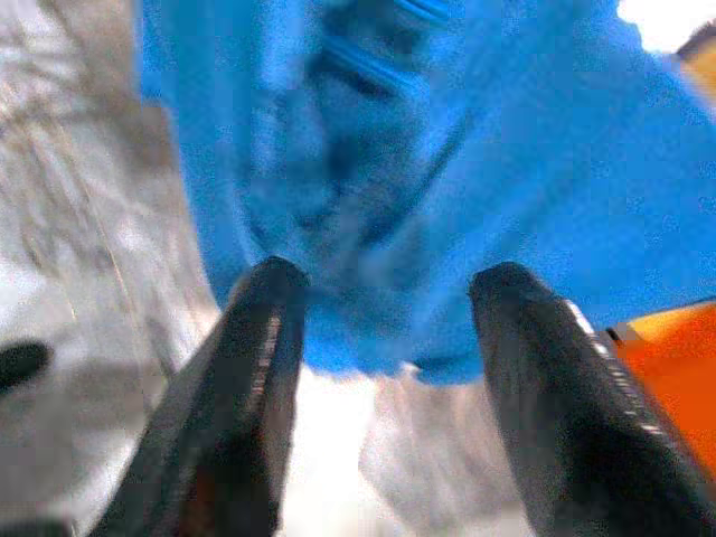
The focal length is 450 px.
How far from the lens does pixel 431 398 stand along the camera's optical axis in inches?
37.23

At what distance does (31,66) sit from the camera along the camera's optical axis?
0.936m

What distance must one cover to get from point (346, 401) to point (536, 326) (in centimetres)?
84.2

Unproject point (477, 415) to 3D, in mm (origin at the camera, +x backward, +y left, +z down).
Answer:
(-970, -257, 324)

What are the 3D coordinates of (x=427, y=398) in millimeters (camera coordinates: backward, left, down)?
(-943, -147, 279)

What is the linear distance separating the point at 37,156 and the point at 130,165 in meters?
0.158

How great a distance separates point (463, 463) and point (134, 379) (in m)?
0.639

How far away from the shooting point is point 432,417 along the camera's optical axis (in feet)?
3.040

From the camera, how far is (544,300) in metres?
0.077

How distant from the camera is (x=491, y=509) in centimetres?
88.9

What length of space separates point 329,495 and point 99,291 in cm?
53.5

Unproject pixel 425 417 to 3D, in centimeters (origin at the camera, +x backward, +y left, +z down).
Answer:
(-92.1, -13.9, 31.2)

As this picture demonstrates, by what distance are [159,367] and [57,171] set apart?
43.2 centimetres

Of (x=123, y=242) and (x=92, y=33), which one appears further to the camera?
(x=92, y=33)

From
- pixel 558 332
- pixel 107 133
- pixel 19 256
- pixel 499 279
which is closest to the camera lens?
pixel 558 332

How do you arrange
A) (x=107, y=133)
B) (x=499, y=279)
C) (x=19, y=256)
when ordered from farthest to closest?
(x=107, y=133) > (x=19, y=256) > (x=499, y=279)

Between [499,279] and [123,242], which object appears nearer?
[499,279]

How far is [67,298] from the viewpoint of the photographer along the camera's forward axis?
76.4 cm

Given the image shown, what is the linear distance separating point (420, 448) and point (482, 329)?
34.22 inches

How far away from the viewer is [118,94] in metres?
0.984

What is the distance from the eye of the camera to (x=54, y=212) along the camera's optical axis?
82.2 cm

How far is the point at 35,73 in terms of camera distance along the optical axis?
931 millimetres

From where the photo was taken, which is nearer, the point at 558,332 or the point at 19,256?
the point at 558,332
